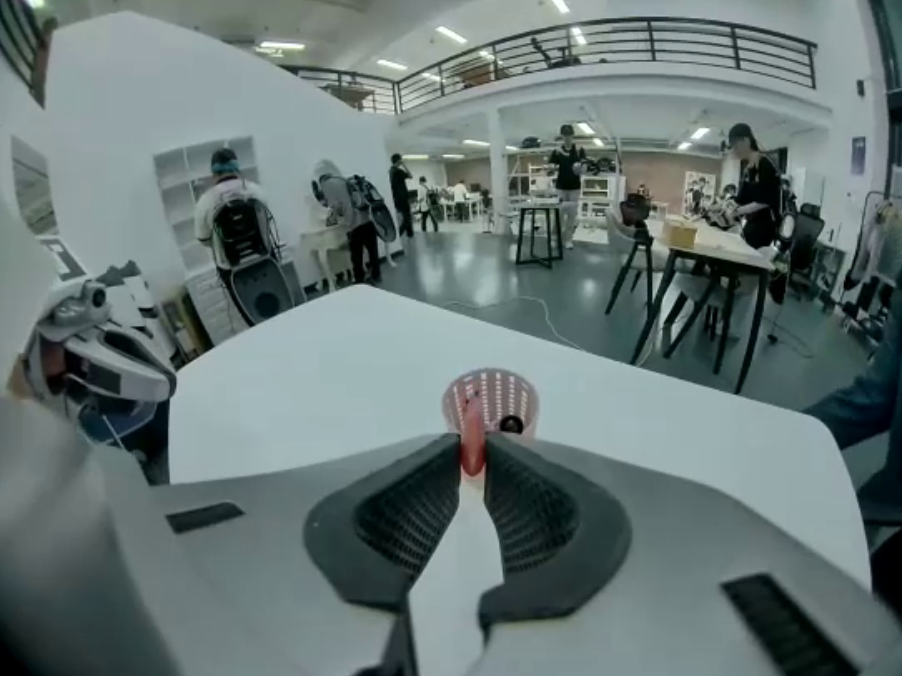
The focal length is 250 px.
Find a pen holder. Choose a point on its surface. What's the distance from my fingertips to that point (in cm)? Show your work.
Where the fingertips would meet: at (459, 425), depth ≈ 10.7 cm
Pen holder: at (493, 402), depth ≈ 24.2 cm
Forward = object depth - fingertip depth = 24.2 - 10.7 = 13.5 cm
Right of the fingertips ≈ 2.5 cm
Down from the fingertips ≈ 4.2 cm
Total distance = sqrt(forward^2 + right^2 + down^2) = sqrt(13.5^2 + 2.5^2 + 4.2^2) = 14.4 cm
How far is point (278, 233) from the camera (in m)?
2.208
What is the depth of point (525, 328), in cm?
185.2
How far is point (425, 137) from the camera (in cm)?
460.4
